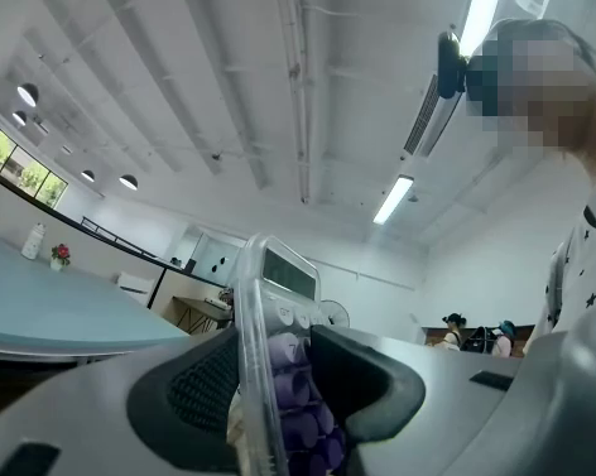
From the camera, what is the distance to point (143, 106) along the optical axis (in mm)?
2672

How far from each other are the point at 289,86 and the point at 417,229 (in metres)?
3.436

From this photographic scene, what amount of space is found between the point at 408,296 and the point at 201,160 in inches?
216.05

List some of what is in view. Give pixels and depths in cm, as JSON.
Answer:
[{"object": "calculator", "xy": [278, 351], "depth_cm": 9.2}]

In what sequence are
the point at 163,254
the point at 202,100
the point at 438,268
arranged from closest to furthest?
the point at 202,100
the point at 438,268
the point at 163,254

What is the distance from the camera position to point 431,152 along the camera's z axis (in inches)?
65.89

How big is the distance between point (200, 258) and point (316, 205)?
12.137 feet

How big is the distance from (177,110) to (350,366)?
14.036 feet

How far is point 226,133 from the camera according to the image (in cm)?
318.0

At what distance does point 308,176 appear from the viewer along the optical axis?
335.6 centimetres

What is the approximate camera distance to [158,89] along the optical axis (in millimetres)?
2219

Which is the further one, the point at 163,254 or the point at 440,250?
the point at 163,254

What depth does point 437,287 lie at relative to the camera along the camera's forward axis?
10.172 ft

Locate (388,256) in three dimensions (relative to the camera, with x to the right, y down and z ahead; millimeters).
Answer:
(1852, 387, 3787)

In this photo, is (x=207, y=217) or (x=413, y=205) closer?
(x=413, y=205)

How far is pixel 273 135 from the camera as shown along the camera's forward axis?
302.0cm

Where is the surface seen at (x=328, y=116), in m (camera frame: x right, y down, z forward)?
(0.459, -1.652, 2.359)

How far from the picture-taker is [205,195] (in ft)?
14.598
